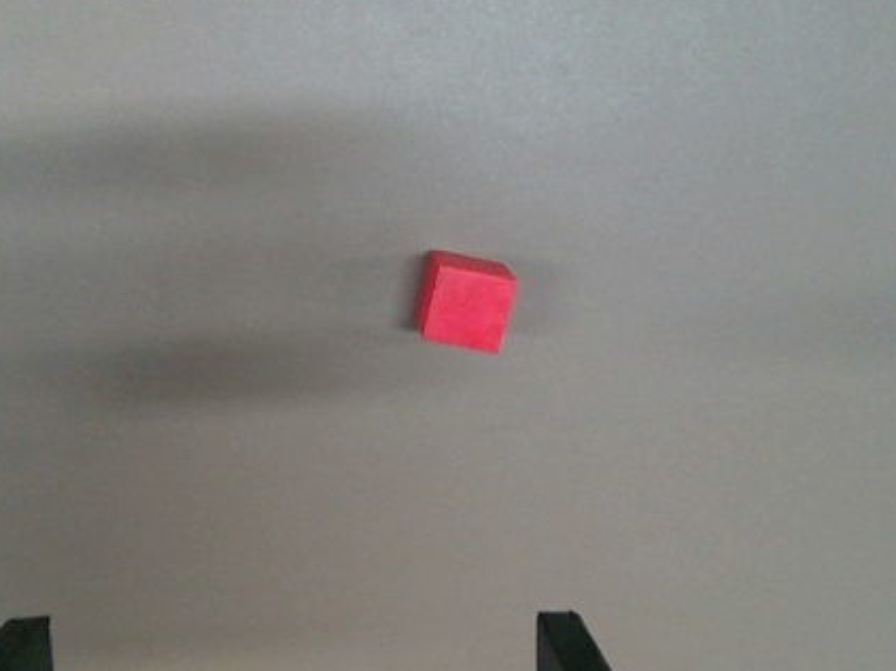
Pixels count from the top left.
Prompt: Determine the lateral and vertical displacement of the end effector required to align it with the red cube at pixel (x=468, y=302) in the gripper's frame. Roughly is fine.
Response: 6 centimetres to the right and 5 centimetres up.

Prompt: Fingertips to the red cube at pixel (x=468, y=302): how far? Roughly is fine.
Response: Roughly 22 centimetres.

